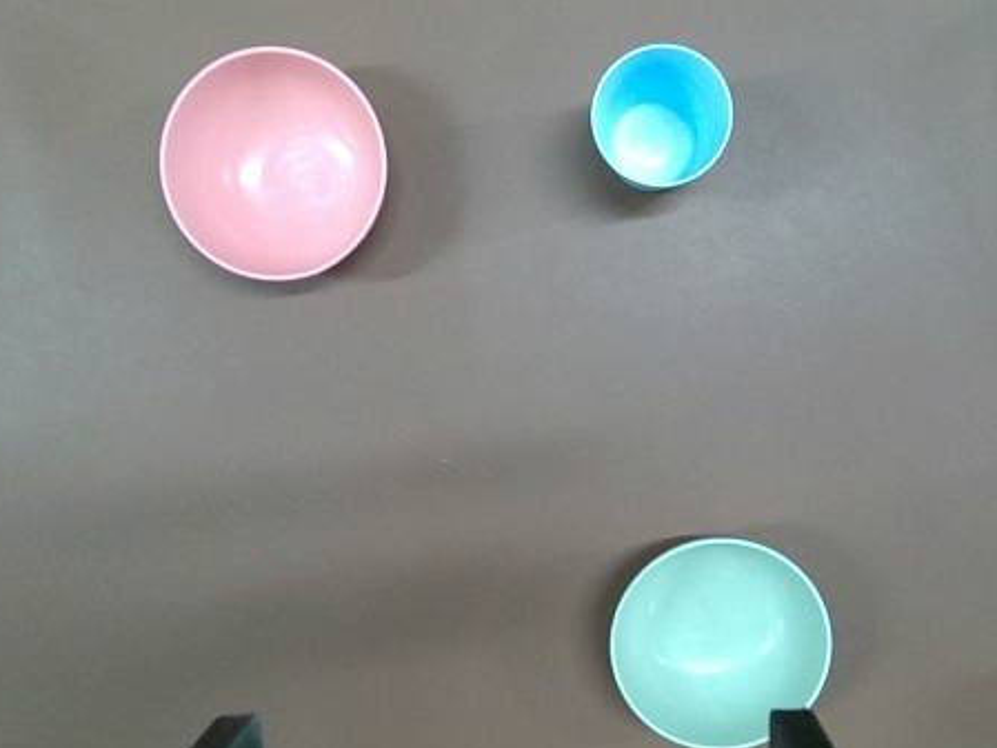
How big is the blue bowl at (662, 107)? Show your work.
Physical size ≈ 8.6 cm
Opposite edges: (661, 45), (661, 189)
Size in pixels = 189 − 45 = 144 px
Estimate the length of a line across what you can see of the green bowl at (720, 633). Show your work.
Physical size ≈ 13.9 cm
Opposite edges: (632, 710), (806, 575)
Size in pixels = √((806 − 632)² + (710 − 575)²) = 220 px
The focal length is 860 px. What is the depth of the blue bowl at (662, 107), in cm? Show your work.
Distance = focal length × physical size ÷ size in pixels = 860 × 8.6 ÷ 144 = 51.4 cm
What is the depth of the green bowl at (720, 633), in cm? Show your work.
Distance = focal length × physical size ÷ size in pixels = 860 × 13.9 ÷ 220 = 54.3 cm
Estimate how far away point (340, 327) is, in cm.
56.1
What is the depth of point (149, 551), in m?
0.582
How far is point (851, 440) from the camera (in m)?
0.560
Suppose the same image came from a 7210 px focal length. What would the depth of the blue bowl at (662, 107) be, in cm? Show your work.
Distance = focal length × physical size ÷ size in pixels = 7210 × 8.6 ÷ 144 = 430.6 cm
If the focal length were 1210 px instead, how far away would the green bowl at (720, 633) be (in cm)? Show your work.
Distance = focal length × physical size ÷ size in pixels = 1210 × 13.9 ÷ 220 = 76.5 cm
